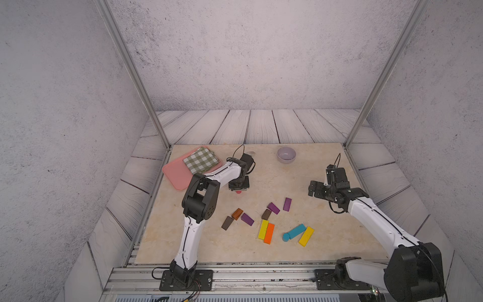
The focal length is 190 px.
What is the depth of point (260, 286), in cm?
73.5
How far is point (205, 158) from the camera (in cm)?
115.2
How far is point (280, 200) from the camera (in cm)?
97.6
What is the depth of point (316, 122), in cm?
115.4
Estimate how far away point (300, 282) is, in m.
0.749
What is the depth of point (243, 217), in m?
0.899
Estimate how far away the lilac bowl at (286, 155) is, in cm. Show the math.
Actual size ≈ 11.7 cm
Edge pixels: (276, 155), (296, 155)
Apparent size = 296 − 276 = 20 px
Distance = focal length × actual size ÷ apparent size = 190 × 11.7 ÷ 20 = 111.2 cm
